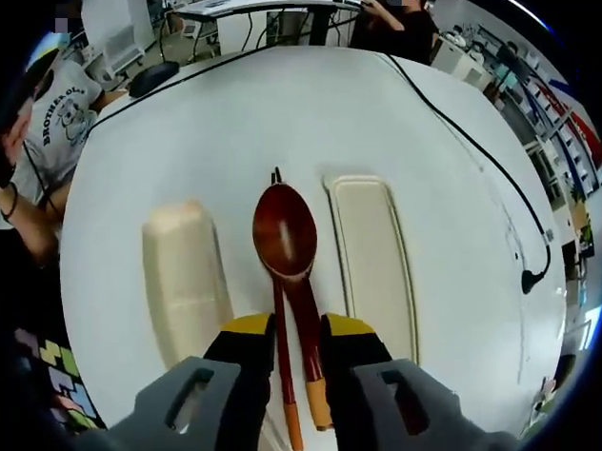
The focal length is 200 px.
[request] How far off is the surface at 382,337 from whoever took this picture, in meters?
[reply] 0.120 m
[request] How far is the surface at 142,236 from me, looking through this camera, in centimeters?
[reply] 12.8 cm
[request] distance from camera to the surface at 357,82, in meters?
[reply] 0.227 m
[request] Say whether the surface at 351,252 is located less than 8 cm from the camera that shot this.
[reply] no
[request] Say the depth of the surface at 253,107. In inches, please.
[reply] 7.3 in
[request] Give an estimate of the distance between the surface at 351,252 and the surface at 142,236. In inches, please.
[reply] 6.6 in
